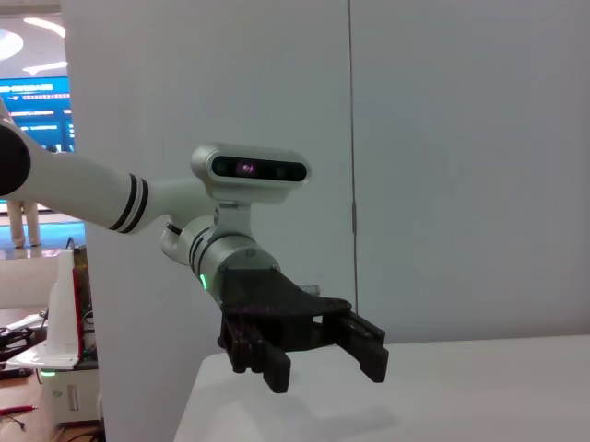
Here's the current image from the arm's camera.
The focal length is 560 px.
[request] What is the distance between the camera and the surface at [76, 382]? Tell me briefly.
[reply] The distance between the lens and the surface at [76, 382] is 198.0 centimeters.
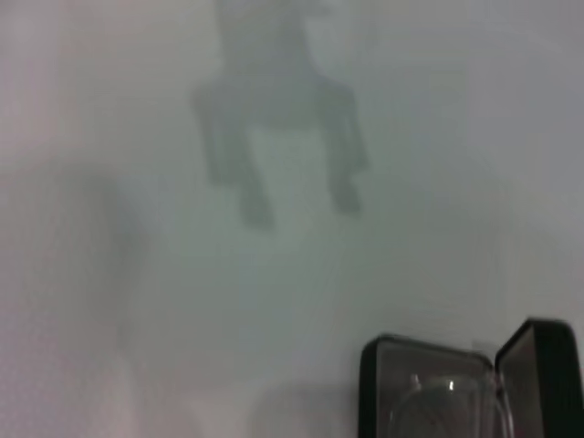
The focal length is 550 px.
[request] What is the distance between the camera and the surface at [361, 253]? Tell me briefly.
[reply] The distance between the lens and the surface at [361, 253] is 29.7 centimeters.
